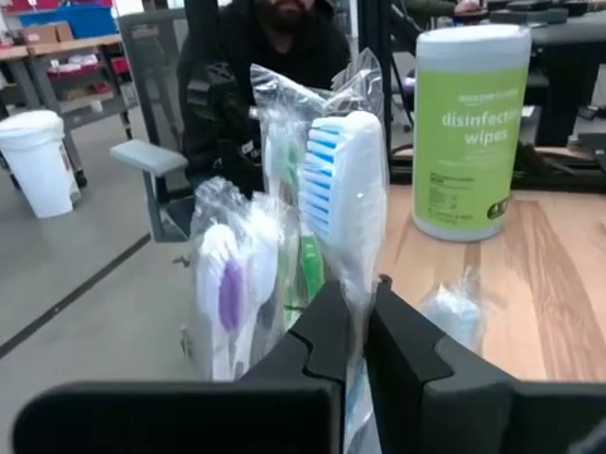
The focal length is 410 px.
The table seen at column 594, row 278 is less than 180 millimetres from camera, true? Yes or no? no
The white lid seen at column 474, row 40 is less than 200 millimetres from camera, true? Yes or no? no
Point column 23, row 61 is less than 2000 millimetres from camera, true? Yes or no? no
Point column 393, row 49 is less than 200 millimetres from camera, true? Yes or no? no
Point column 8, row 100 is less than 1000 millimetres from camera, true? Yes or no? no
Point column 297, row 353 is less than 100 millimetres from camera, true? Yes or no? yes
